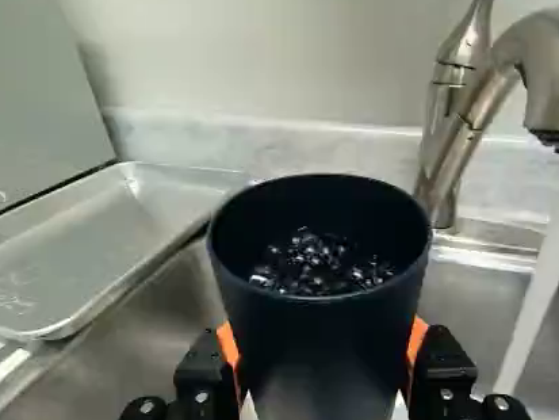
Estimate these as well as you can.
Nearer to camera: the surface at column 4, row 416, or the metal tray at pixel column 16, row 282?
the surface at column 4, row 416
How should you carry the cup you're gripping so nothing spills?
Keep it upright with a steady grip and move it slowly and smoothly.
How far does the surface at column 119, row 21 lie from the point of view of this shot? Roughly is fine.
about 20 inches
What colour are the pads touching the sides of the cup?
Bright orange
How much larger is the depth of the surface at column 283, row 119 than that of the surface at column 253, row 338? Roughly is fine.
about 15 inches
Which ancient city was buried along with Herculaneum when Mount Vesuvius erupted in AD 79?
Pompeii was buried along with Herculaneum in that eruption.
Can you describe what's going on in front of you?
I'm holding a dark cup between my two gripper fingers over a metal sink, and there is something shiny and clear-looking inside it. A metal tray rests to the left, and water is running from a faucet on the right.
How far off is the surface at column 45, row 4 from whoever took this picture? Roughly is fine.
about 17 inches
